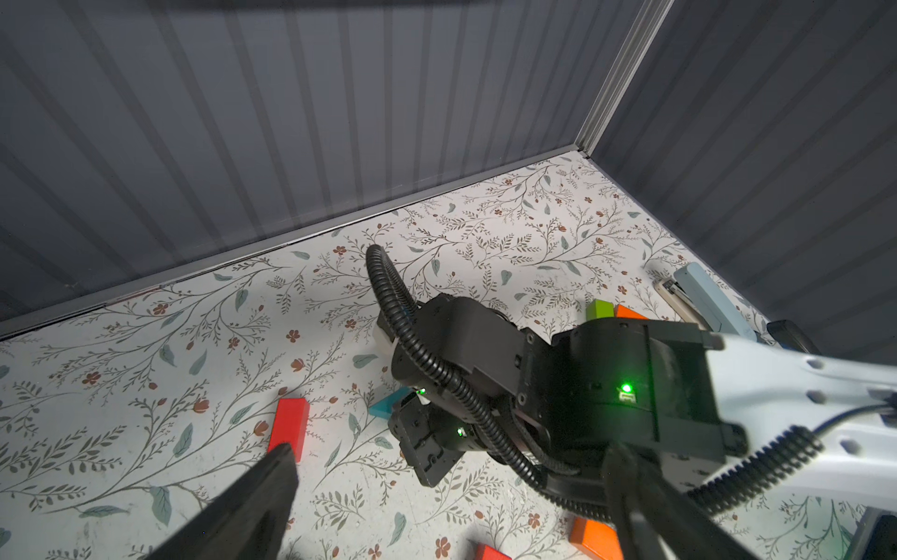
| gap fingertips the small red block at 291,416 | 315 mm |
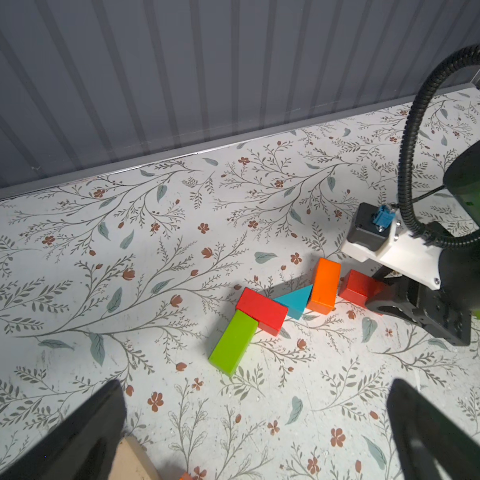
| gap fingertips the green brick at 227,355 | 208 mm |
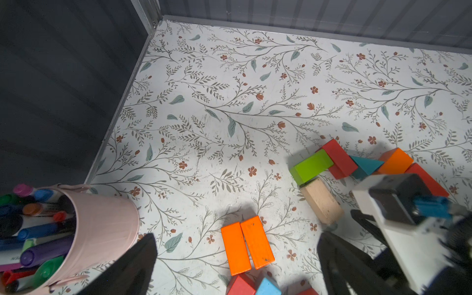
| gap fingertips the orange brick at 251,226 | 160 mm |
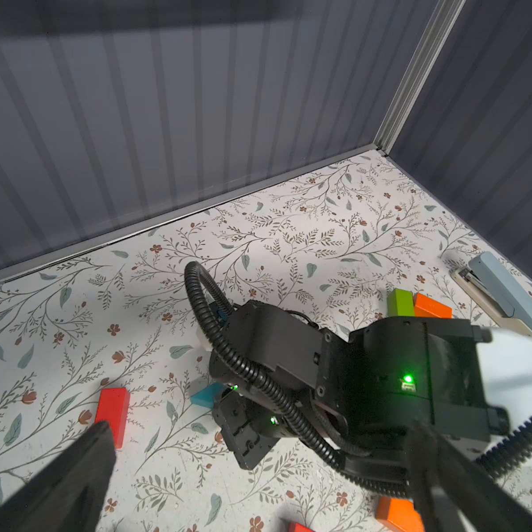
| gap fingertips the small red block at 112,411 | 322 mm |
